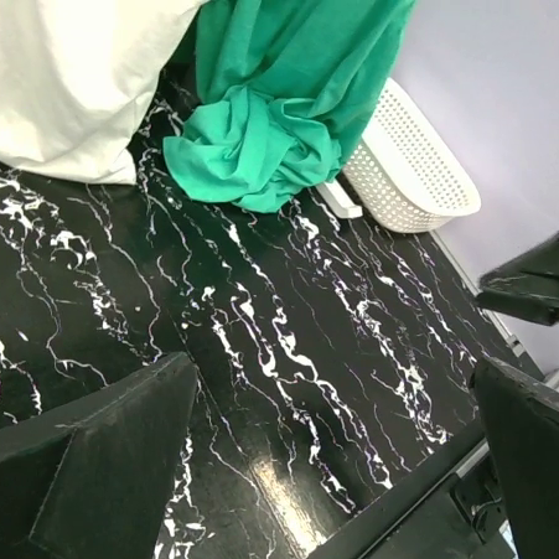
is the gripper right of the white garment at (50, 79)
Yes

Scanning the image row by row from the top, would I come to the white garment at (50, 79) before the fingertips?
Yes

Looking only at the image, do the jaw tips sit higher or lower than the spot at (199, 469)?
Higher

